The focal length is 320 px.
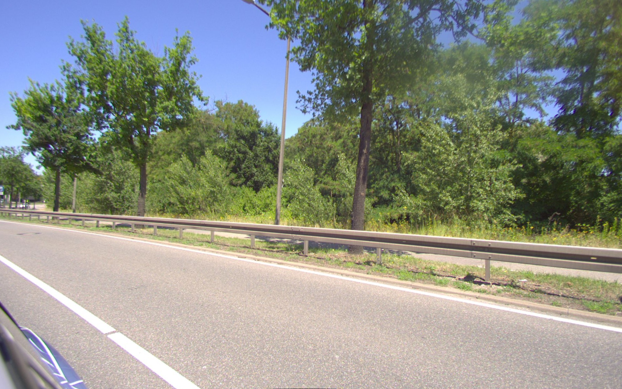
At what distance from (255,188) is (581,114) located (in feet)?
82.4

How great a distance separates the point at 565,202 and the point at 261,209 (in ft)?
62.5

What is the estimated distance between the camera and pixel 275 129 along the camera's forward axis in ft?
114

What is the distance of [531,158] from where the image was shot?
640 inches

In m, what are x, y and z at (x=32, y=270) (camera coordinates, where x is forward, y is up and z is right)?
(6.81, -1.58, -5.78)

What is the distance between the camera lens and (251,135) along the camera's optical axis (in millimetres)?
32343

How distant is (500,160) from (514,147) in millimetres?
2593

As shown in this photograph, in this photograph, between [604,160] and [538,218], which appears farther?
[538,218]

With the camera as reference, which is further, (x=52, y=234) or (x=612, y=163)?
(x=52, y=234)

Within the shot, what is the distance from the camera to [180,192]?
86.7 feet

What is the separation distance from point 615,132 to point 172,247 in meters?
18.7

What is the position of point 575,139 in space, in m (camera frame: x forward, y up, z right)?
(13.57, 2.19, 11.33)

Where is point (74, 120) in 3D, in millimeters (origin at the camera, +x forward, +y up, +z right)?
(22441, 4919, -16054)

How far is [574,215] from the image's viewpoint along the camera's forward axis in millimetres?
16795

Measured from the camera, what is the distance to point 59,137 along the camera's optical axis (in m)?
21.5

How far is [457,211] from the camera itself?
1311 cm

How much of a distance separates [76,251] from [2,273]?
2748 millimetres

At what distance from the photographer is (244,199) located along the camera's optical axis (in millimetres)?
28719

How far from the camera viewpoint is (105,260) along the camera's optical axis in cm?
806

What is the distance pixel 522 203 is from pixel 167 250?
1627 cm

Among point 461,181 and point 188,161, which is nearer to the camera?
point 461,181

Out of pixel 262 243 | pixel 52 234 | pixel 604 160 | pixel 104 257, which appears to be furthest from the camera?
pixel 52 234

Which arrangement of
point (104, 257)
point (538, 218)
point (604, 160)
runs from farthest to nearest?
point (538, 218), point (604, 160), point (104, 257)
